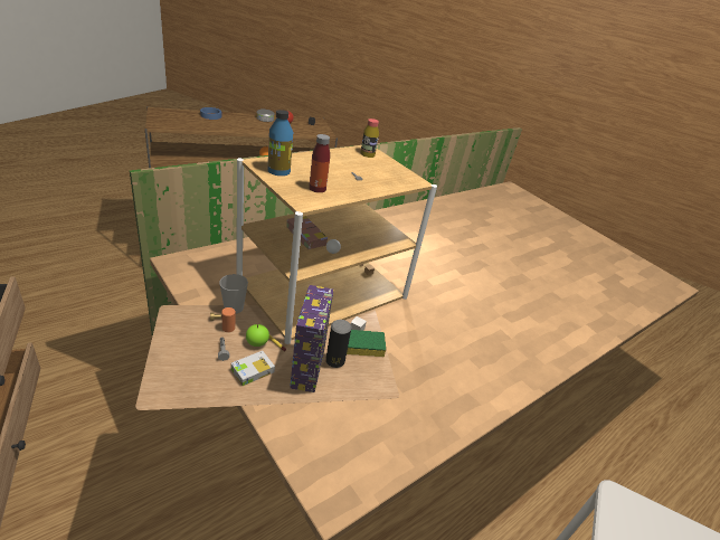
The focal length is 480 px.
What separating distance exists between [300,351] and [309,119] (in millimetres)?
1566

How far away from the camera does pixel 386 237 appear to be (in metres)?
1.47

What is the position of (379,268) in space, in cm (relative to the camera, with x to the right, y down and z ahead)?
(7.0, -0.4, 170.2)

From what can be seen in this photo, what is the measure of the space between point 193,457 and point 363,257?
104.2 cm

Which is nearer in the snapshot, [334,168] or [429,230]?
[334,168]

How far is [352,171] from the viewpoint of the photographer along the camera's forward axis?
4.401 ft

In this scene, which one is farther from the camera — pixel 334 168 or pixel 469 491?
pixel 469 491

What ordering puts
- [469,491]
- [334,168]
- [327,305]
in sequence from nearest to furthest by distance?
[327,305] < [334,168] < [469,491]

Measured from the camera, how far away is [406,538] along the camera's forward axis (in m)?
1.65

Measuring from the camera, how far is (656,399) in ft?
7.81

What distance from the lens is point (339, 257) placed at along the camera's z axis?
4.412 feet

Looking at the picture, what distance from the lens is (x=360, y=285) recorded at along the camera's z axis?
158.8 centimetres

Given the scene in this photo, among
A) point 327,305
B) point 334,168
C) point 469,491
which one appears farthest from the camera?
point 469,491

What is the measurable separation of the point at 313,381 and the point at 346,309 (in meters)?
0.34

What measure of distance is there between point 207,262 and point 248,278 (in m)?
0.16

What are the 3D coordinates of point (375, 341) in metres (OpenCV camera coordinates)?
(0.043, 0.202, 1.351)

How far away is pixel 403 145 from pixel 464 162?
1.467 ft

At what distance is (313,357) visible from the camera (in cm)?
114.2

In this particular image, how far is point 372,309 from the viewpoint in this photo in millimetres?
1512

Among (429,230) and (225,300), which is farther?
(429,230)

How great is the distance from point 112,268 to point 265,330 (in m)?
1.66

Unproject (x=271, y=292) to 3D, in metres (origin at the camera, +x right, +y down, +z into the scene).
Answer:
(-0.273, 0.069, 1.491)

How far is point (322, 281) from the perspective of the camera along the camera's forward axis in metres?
1.58
